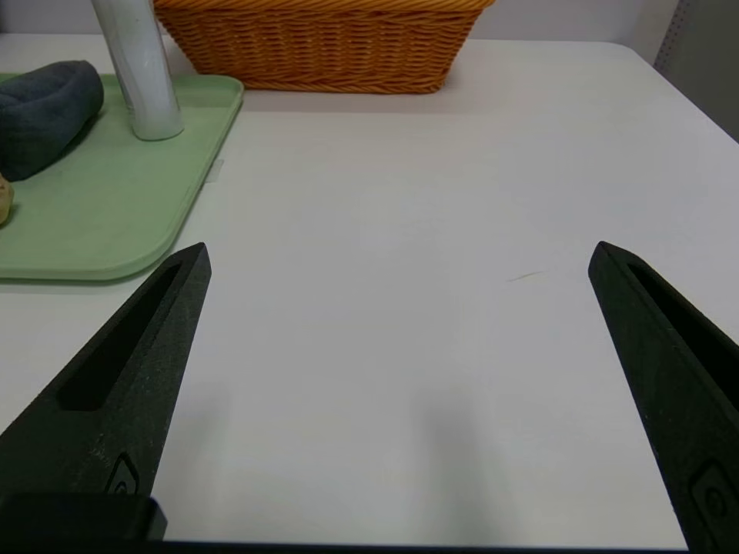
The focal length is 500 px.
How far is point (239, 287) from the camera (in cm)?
26.8
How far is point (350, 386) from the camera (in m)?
0.22
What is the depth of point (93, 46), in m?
0.56
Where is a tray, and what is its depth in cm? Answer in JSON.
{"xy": [92, 225], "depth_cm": 30.4}
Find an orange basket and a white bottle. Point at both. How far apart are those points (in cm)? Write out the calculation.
Orange basket: at (291, 45), depth ≈ 41.9 cm
White bottle: at (164, 120), depth ≈ 37.6 cm
Gap across the image ≈ 11.9 cm
Depth gap = 41.9 - 37.6 = 4.3 cm
Distance = √(gap across the image² + depth gap²) = √(11.9² + 4.3²) = 12.7 cm
